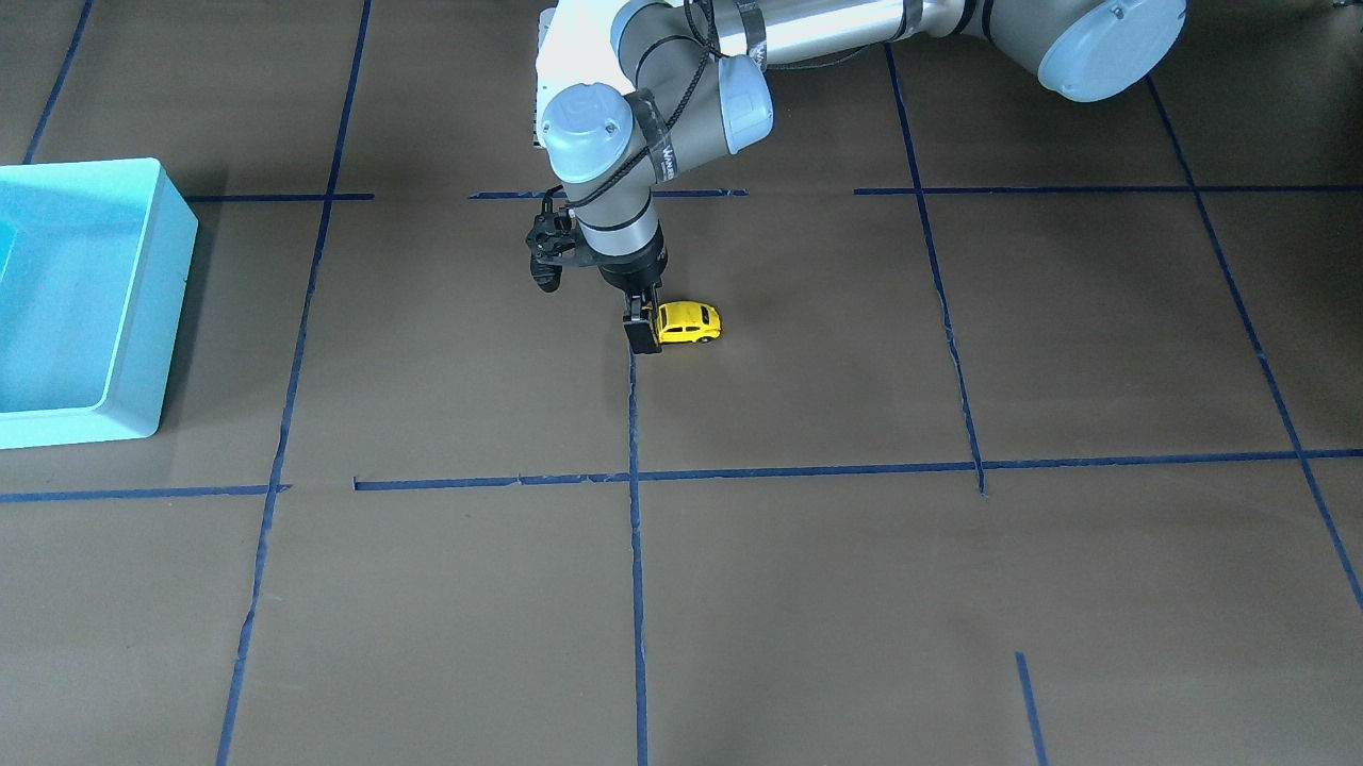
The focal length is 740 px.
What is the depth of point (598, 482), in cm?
83.2
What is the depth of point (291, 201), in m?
0.97
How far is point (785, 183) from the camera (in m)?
1.01
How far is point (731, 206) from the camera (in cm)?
99.3
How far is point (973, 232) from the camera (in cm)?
99.8
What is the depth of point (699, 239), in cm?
96.8
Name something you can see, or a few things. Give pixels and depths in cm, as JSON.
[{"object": "yellow beetle toy car", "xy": [676, 321], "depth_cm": 87.3}, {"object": "turquoise plastic storage bin", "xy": [96, 255], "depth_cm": 91.7}]
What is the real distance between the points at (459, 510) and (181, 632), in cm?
29.4
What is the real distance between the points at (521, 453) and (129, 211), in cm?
60.4
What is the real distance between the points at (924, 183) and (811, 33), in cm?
36.2
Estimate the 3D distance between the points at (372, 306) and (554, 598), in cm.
42.9
